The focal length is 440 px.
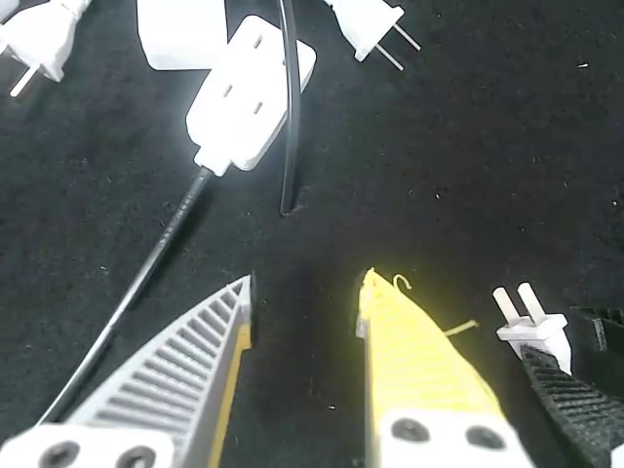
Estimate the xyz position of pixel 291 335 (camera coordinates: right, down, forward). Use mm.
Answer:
(-3, 39, 162)

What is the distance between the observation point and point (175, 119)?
6.50 inches

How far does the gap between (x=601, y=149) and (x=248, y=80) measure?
0.156 metres

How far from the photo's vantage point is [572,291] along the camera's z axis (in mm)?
182

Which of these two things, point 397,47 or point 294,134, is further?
point 397,47

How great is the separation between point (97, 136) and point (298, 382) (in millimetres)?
114

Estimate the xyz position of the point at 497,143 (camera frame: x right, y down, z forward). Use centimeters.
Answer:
(8.3, -3.5, 18.7)

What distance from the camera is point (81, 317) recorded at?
0.497 ft

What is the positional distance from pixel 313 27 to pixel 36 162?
0.116 meters

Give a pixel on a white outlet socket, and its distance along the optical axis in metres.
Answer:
(249,93), 0.150 metres

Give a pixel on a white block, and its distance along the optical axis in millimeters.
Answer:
[180,29], 151 millimeters

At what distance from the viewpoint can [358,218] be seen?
17.2 cm

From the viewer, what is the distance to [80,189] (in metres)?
0.157

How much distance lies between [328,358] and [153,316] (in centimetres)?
6.4

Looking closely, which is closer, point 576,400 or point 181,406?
point 181,406

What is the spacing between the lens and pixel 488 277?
6.97 inches

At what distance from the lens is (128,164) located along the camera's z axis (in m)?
0.160

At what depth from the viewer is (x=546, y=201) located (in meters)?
0.186
